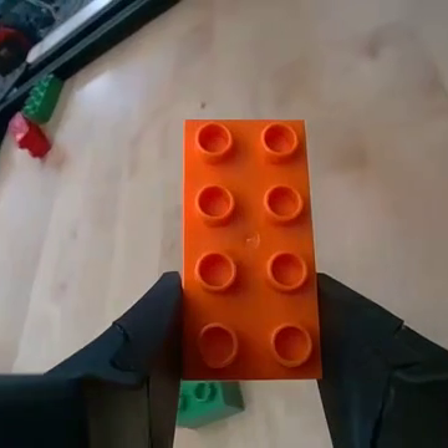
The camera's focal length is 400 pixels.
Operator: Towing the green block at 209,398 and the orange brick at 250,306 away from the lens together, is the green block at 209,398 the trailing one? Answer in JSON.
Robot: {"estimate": "no"}
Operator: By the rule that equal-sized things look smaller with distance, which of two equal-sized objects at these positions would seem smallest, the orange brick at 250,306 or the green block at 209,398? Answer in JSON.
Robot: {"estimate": "the green block"}
